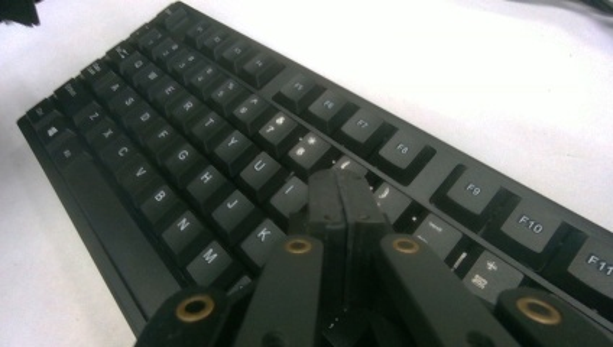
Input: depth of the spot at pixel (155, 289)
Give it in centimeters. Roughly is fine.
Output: Approximately 11 centimeters
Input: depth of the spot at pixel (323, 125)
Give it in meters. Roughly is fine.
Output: Approximately 0.13 meters
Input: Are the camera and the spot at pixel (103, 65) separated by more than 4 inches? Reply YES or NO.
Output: YES
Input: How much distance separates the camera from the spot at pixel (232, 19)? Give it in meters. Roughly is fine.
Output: Approximately 0.22 meters
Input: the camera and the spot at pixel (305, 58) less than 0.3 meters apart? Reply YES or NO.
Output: YES
